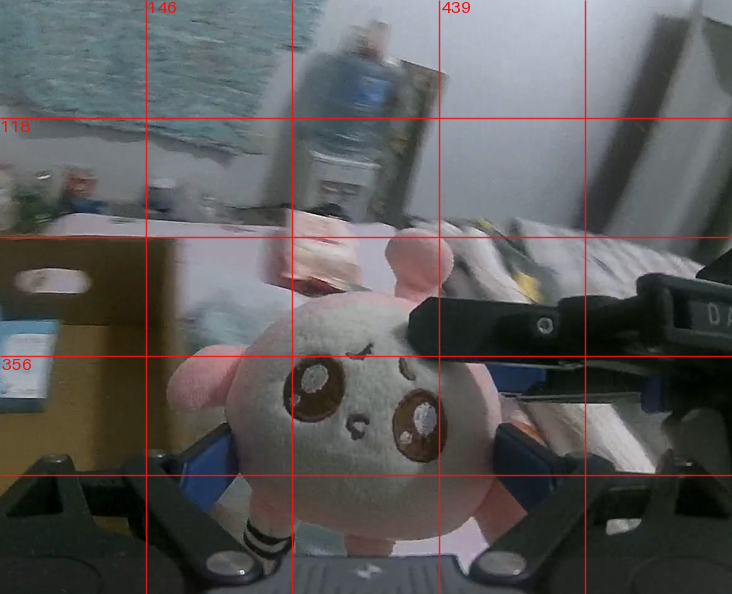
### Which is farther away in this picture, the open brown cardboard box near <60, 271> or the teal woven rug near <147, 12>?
The teal woven rug lies farther out.

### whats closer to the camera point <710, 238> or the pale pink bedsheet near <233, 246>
Looks like the pale pink bedsheet near <233, 246>.

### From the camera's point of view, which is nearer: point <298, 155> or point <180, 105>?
Pretty sure it's point <180, 105>.

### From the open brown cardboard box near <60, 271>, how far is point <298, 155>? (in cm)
It's about 149 cm.

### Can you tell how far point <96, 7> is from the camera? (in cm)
It's roughly 118 cm from the lens.

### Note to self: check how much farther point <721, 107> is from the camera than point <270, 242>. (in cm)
Around 168 cm, I think.

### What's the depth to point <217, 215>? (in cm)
Close to 169 cm.

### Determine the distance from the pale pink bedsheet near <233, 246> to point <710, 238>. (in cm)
Estimated: 408 cm.

